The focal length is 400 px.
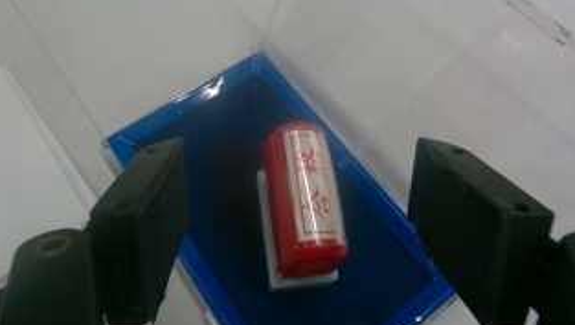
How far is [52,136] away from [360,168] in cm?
14.3

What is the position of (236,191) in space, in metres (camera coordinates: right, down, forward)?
(-0.021, 0.012, 0.163)

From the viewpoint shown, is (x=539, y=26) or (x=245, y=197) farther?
(x=539, y=26)

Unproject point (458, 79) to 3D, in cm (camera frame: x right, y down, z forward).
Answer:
(8.8, -4.3, 21.0)

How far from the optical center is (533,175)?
0.628 ft

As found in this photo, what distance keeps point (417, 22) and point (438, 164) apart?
0.160 m

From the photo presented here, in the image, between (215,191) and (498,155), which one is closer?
(215,191)

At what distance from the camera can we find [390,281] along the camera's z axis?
6.04 inches

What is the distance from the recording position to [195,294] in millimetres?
161

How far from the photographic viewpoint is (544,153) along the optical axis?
7.73 inches

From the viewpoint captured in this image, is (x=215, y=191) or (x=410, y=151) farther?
(x=410, y=151)

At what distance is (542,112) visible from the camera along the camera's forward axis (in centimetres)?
20.5

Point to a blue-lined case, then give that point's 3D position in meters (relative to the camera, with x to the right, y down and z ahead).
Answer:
(388, 263), at (0.038, 0.038, 0.156)

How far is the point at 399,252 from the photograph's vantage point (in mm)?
157

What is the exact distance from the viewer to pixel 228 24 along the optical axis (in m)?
0.216

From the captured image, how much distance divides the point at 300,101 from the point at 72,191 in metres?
0.108

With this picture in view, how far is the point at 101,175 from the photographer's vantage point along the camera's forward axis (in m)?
0.177

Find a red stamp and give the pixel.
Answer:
(302, 201)

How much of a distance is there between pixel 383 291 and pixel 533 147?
109mm
